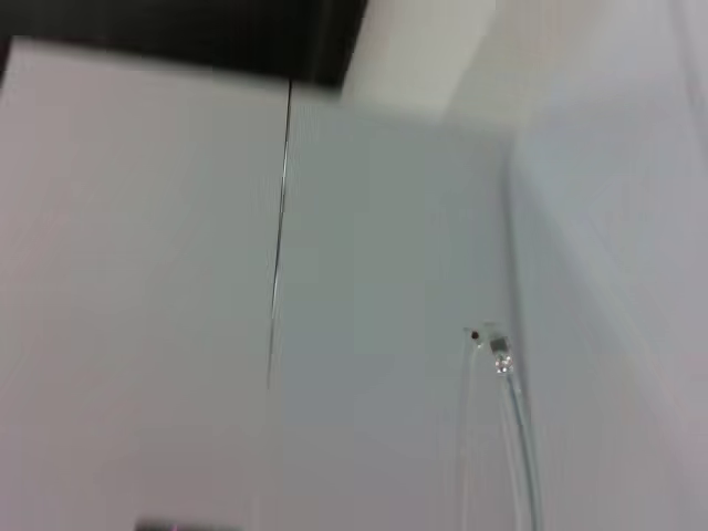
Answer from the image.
### Depth reading at pixel (x=689, y=250)?
About 65.0 cm

### Tell me the distance between the camera and pixel (x=367, y=358).
About 88.0 cm

### From where this photo was taken, how far away is pixel (x=117, y=278)?
About 83.0 cm

### What distance is pixel (x=398, y=459) from the camera at?
About 85.3 cm

### What is the direct line distance between pixel (x=312, y=71) and pixel (x=486, y=175)?
About 121.4 cm

### Any idea how far pixel (x=117, y=278) is from pixel (x=689, y=250)?
About 64.2 cm

### Quick one: depth of pixel (x=312, y=71)?
About 207.2 cm

